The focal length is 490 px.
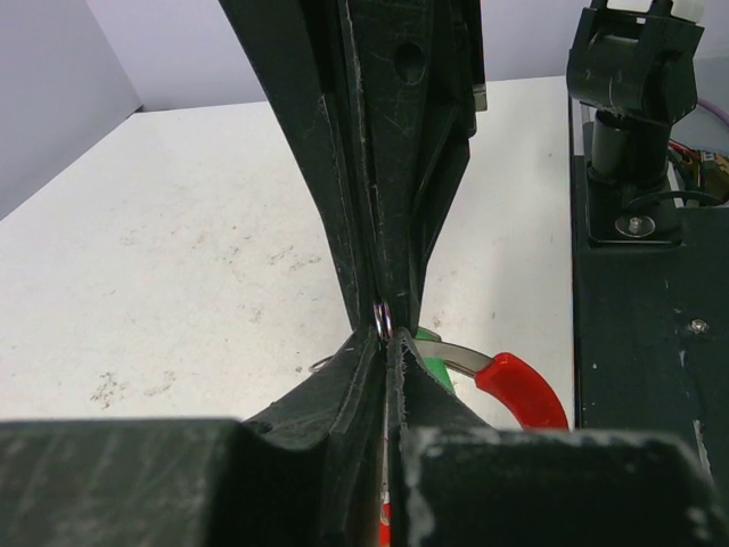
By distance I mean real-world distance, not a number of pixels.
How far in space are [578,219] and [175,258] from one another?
0.39 metres

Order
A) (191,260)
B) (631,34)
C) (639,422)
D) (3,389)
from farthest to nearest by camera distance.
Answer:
(191,260) → (3,389) → (631,34) → (639,422)

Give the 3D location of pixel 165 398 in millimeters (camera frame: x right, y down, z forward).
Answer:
(-149, 94, 380)

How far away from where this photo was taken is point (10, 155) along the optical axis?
2.358 ft

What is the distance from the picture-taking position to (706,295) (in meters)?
0.33

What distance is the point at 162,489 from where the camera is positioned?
31mm

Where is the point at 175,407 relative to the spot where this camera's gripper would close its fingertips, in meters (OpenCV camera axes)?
(-0.144, 0.080, 0.223)

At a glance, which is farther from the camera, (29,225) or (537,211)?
(29,225)

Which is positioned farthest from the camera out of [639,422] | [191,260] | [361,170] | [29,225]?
[29,225]

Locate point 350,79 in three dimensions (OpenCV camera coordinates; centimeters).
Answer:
(-0.3, -5.0, 12.9)

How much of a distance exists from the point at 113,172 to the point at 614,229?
64.5cm

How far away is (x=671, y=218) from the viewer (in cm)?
38.2

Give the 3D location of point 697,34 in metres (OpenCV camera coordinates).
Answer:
(0.237, -0.170, 0.332)

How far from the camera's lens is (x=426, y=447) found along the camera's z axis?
3.2cm

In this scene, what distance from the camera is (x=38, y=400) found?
1.351 ft

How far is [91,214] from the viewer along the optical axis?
63.0cm

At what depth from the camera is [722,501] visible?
23.6 cm

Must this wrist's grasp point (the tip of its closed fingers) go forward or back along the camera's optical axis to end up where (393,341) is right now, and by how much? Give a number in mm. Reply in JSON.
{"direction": "back", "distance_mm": 24}

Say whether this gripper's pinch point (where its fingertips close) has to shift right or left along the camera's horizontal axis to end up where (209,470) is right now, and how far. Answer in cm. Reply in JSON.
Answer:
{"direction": "left", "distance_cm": 1.6}

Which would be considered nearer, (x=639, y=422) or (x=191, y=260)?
(x=639, y=422)

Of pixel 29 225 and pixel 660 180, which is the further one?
pixel 29 225

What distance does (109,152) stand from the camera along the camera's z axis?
2.515 feet

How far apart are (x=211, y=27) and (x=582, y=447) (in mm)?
885

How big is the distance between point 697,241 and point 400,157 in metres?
0.34

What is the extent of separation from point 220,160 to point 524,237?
42.4 cm

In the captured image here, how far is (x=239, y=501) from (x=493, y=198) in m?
0.46

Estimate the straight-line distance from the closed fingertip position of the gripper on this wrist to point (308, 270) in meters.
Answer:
0.31
